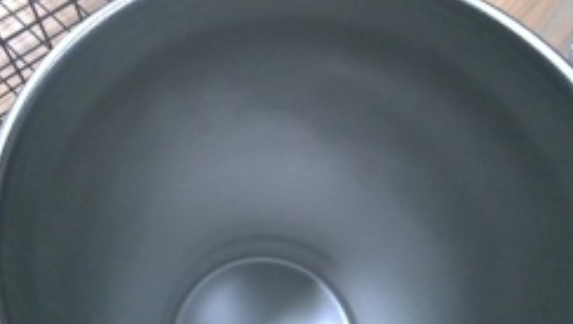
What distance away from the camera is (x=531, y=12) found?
0.28 m

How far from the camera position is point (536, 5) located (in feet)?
0.91

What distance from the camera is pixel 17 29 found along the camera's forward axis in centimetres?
23.6

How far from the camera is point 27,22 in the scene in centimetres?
23.9
